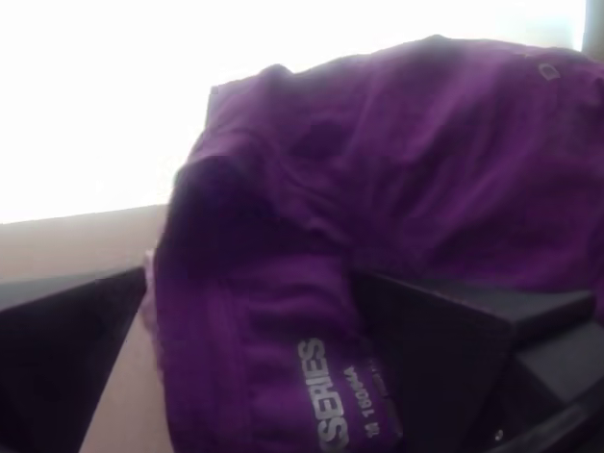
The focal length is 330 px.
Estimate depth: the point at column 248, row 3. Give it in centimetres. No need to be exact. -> 32 cm
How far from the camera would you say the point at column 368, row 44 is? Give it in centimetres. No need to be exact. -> 37 cm
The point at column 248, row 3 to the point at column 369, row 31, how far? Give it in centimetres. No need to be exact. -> 15 cm
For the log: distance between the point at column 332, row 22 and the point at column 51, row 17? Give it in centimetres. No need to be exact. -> 38 cm
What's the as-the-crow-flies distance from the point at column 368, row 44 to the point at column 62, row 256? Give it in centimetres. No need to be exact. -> 45 cm
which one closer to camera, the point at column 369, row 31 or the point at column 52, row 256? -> the point at column 52, row 256
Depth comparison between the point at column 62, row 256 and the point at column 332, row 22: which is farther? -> the point at column 332, row 22
